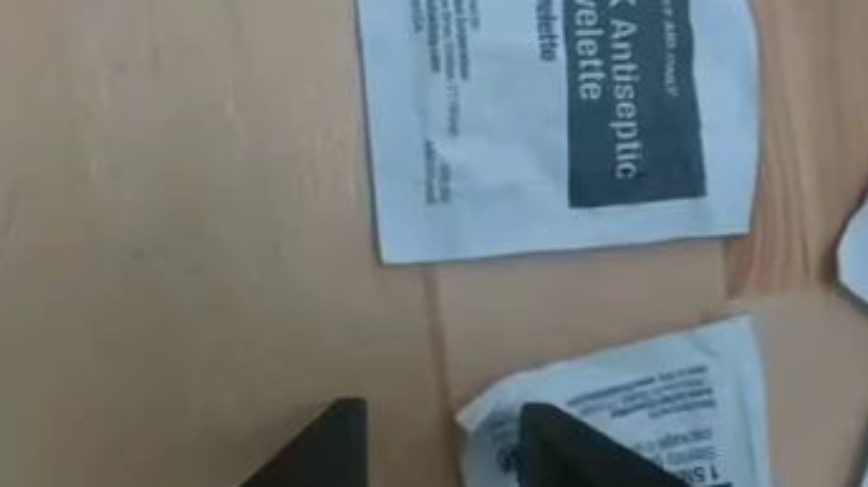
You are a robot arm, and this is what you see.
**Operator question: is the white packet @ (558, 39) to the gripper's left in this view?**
No

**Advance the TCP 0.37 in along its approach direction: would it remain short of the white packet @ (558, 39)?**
Yes

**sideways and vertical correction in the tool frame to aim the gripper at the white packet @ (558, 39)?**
0.6 in right; 1.9 in up

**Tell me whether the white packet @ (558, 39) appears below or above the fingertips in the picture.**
Above

